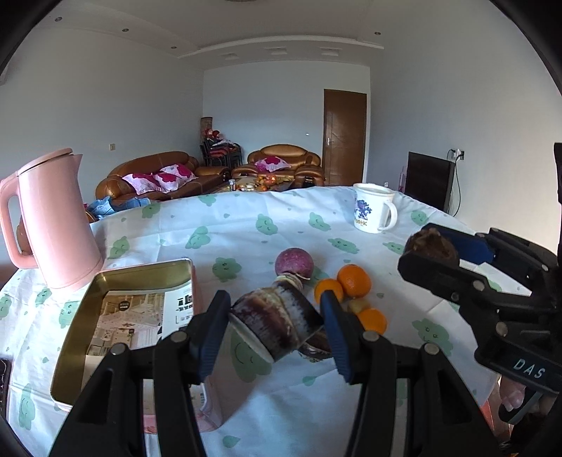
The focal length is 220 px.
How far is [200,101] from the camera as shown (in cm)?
373.1

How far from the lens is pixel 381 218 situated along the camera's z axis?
1.409 feet

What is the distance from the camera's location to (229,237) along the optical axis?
1.362 ft

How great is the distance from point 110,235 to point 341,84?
181.20 inches

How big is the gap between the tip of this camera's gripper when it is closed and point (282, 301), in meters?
0.03

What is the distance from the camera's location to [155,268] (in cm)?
25.0

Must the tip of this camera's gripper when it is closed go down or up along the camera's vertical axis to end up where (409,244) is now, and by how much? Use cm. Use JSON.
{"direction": "up", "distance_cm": 3.2}

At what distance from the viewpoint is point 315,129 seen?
3824 millimetres

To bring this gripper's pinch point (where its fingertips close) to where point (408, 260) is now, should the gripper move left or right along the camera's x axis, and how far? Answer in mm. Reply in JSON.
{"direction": "right", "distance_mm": 72}

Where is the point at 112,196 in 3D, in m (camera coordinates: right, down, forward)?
(-1.805, -0.491, 1.851)

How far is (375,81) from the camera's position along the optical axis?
2826mm

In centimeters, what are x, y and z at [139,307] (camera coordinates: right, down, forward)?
(-17.8, 8.7, 23.2)

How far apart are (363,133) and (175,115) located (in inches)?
143.41

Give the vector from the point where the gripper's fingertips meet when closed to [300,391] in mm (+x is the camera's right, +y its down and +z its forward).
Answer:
(22, 96, 22)

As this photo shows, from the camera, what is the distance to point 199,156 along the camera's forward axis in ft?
13.44

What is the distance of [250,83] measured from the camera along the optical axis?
356.8 cm

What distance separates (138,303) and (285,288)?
0.24m

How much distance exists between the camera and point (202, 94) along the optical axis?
148.71 inches

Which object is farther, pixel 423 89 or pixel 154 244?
pixel 423 89

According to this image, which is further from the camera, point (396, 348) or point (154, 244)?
point (154, 244)

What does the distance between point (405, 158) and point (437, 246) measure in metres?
2.71

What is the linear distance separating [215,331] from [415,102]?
8.953 ft

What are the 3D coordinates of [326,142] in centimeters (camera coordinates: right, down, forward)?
(104.0, -197.2, 390.7)

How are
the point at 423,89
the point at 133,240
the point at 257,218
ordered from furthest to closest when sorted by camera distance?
the point at 423,89
the point at 257,218
the point at 133,240

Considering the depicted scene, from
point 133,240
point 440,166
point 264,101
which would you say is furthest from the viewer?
point 264,101

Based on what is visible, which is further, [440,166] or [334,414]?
[440,166]
